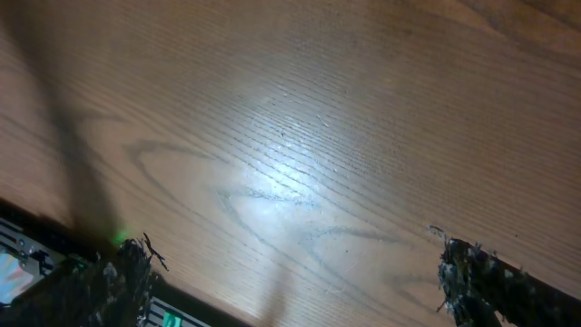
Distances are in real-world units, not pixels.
How far do you reckon the point at (454, 24) is from the point at (401, 202)? Roughly is fine. Write numbers in words.
one hundred forty-three millimetres
what depth is the table at pixel (272, 136) at
Roughly is fine. Write numbers in words.
two hundred seventy millimetres
Distance of the point at (401, 202) from the lens? Roughly is fine. Write numbers in words.
two hundred fifty-nine millimetres
